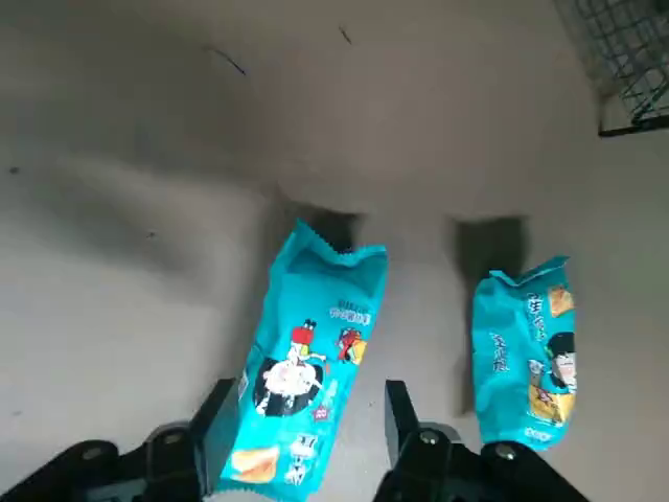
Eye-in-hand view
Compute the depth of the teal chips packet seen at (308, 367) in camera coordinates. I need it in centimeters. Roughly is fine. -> 17
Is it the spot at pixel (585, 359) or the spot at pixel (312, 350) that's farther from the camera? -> spot at pixel (585, 359)
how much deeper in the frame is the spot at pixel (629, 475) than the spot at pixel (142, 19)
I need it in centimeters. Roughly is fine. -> 14
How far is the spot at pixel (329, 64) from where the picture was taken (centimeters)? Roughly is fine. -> 20
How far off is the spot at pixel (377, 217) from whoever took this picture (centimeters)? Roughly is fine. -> 21
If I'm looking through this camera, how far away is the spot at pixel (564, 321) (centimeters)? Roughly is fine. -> 21
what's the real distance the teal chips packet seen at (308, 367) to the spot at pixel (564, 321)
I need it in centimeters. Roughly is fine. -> 14
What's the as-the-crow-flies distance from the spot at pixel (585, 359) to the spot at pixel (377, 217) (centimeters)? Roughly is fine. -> 19
